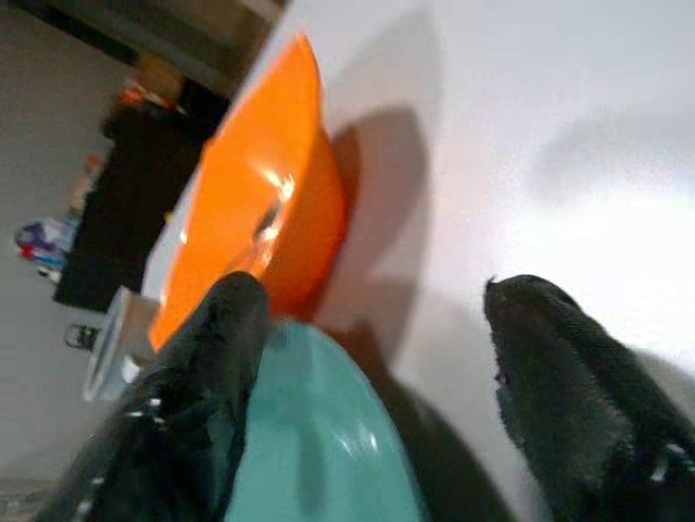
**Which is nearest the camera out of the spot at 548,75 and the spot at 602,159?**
the spot at 602,159

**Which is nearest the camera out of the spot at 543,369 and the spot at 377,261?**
the spot at 543,369

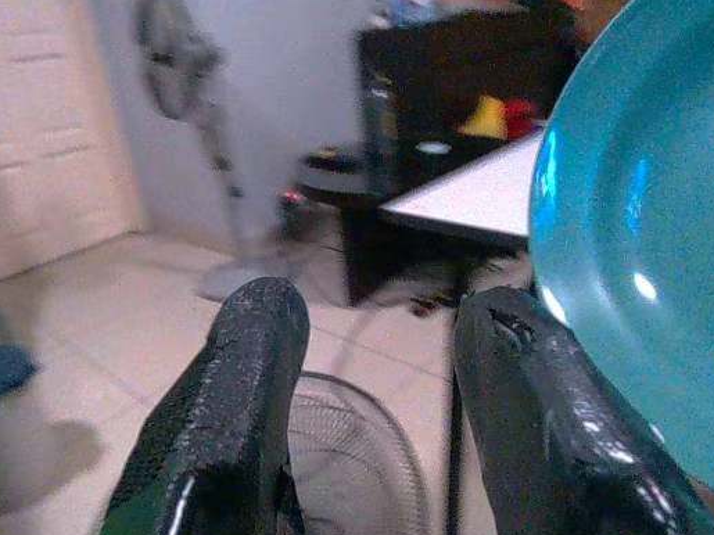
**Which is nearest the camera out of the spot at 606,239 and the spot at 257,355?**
the spot at 257,355

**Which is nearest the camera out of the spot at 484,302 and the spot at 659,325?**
the spot at 484,302

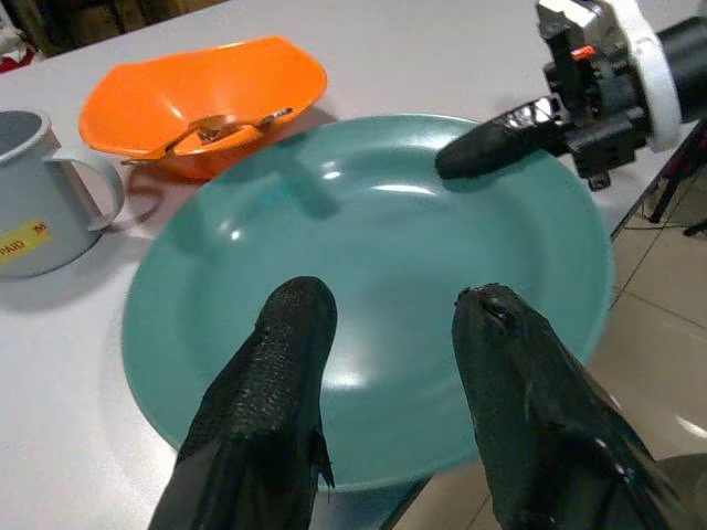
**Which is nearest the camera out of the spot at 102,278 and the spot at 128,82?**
the spot at 102,278

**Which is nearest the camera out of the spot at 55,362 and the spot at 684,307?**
the spot at 55,362

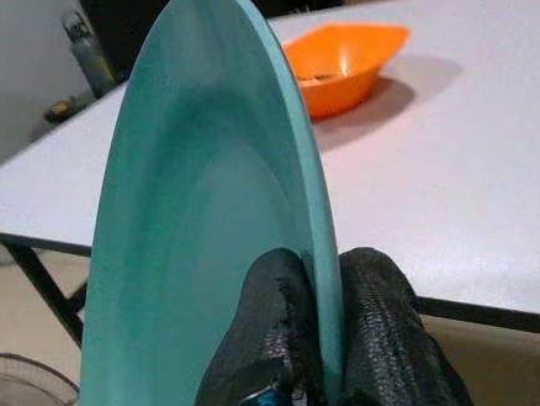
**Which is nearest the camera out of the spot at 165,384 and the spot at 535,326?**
the spot at 165,384

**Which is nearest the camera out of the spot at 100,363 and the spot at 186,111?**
the spot at 186,111

